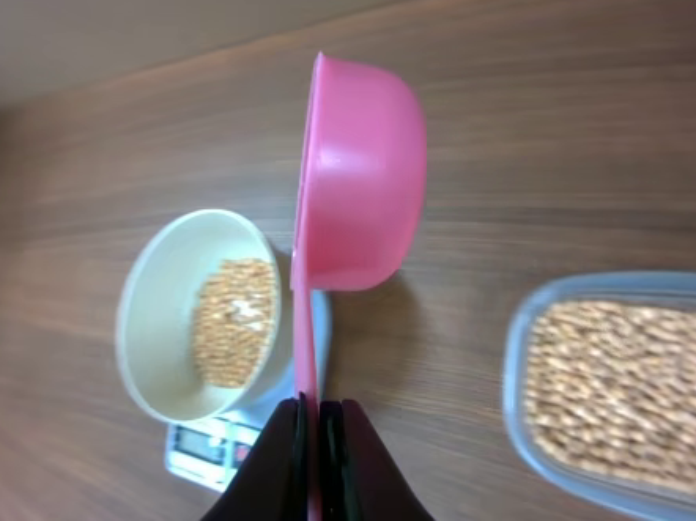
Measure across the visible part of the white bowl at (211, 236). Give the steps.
Real span ≈ 16.5 cm
Edge pixels: (203, 210), (203, 417)
Span in the image = 417 - 210 = 207 px
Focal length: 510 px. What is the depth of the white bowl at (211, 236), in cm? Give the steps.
Distance from the camera = focal length · real span / span in the image = 510 · 16.5 / 207 = 40.7 cm
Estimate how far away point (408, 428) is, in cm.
38.5
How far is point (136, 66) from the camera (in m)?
0.721
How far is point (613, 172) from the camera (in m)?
0.360
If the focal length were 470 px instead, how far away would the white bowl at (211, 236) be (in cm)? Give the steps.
Distance from the camera = focal length · real span / span in the image = 470 · 16.5 / 207 = 37.5 cm
